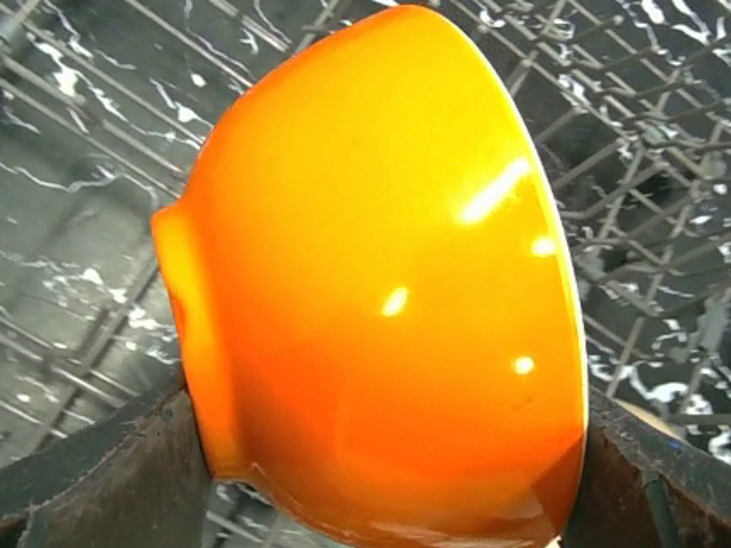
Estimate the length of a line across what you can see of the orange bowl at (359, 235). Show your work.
Actual size ≈ 6.3 cm
Edges: (182, 344), (568, 256)
Size in the image = sqrt((568 - 182)^2 + (344 - 256)^2) = 396 px
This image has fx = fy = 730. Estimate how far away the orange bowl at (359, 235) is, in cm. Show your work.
Depth = focal length * actual size / size in the image = 730 * 6.3 / 396 = 11.6 cm
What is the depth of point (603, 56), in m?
0.50
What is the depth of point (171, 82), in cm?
38.1
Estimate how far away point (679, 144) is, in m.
0.51
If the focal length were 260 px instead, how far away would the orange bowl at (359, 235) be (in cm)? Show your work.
Depth = focal length * actual size / size in the image = 260 * 6.3 / 396 = 4.1 cm
